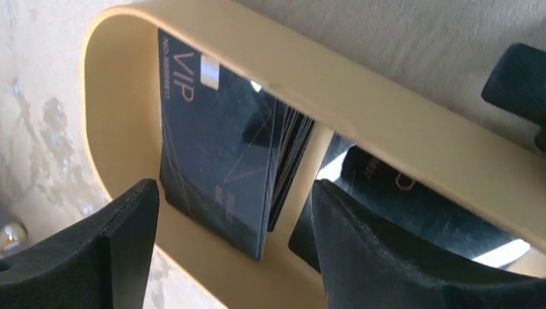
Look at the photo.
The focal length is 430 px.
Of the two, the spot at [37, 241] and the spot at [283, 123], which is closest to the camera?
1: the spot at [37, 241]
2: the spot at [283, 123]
2: the spot at [283, 123]
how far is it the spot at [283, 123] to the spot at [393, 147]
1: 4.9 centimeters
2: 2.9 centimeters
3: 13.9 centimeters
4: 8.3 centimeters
1: 4.9 centimeters
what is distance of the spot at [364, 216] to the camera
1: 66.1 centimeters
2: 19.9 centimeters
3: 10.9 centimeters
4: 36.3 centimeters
3: 10.9 centimeters
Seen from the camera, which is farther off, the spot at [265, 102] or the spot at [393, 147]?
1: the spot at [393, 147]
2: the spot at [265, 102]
2: the spot at [265, 102]
